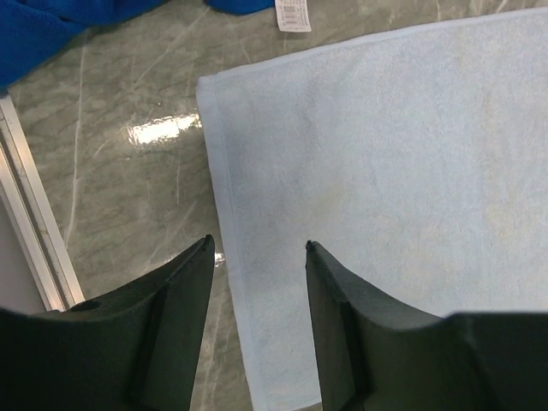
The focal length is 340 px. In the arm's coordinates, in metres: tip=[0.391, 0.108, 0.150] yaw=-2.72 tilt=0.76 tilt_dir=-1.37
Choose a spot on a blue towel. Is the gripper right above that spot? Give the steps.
Blue towel: at (37, 27)
Where the gripper would land: (233, 204)
Gap right in the picture ≈ -0.122 m
Gap up in the picture ≈ 0.116 m
Picture right, in the arm's axes = (cos(yaw), sin(yaw)) = (cos(-2.72), sin(-2.72)) = (-0.912, -0.409)
Picture up, in the arm's axes = (-sin(yaw), cos(yaw)) = (0.409, -0.912)
Move = gap right × picture right + gap up × picture up = -0.122 × (-0.912, -0.409) + 0.116 × (0.409, -0.912) = (0.159, -0.056) m
Target = tip + move = (0.391, 0.108) + (0.159, -0.056) = (0.550, 0.052) m
Length of the move = √(0.159² + (-0.056)²) = 0.169 m
Lined up (within 0.02 m)? 0.169 ≥ 0.02, so no
